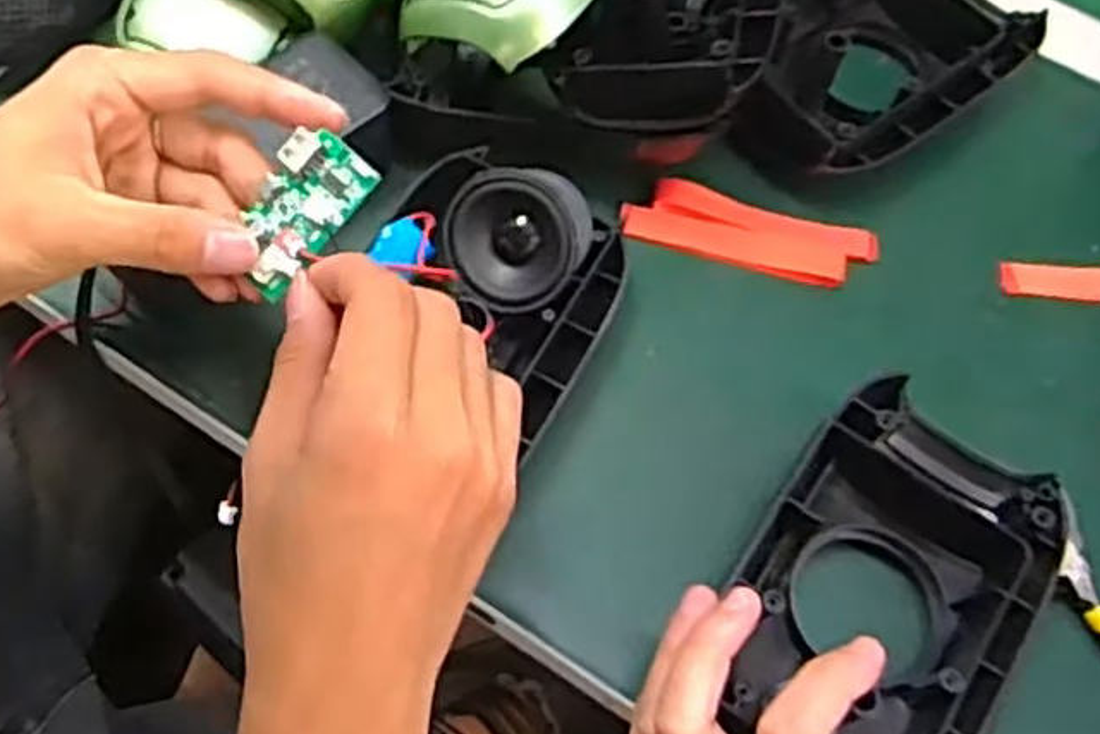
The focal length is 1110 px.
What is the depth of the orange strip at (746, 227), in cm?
50.0
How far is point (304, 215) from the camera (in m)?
0.365
